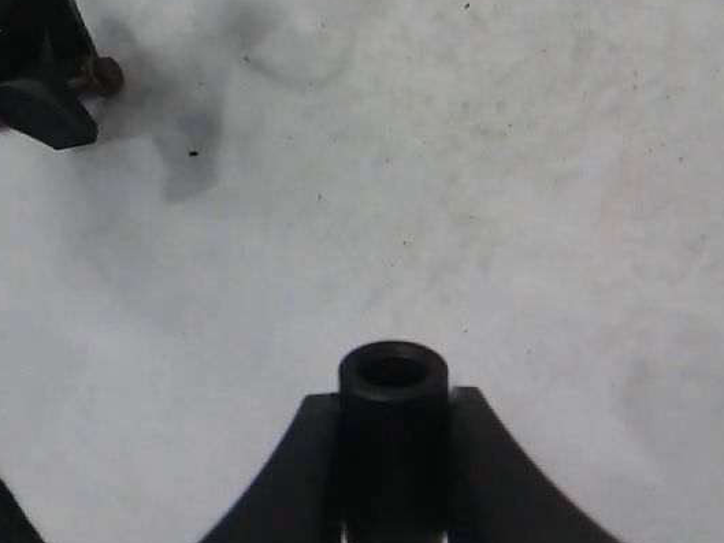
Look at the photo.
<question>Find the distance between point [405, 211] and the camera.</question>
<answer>The depth is 26.2 cm.</answer>
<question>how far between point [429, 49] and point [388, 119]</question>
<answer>It comes to 3.4 cm.</answer>
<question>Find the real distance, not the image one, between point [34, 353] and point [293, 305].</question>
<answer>The distance is about 11.6 cm.</answer>
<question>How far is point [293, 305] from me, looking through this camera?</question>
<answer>The camera is 26.7 cm from point [293, 305].</answer>
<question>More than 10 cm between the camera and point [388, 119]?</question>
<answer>Yes.</answer>
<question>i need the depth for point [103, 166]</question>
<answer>Around 30.2 cm.</answer>
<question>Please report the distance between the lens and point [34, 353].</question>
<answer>That's 29.3 cm.</answer>
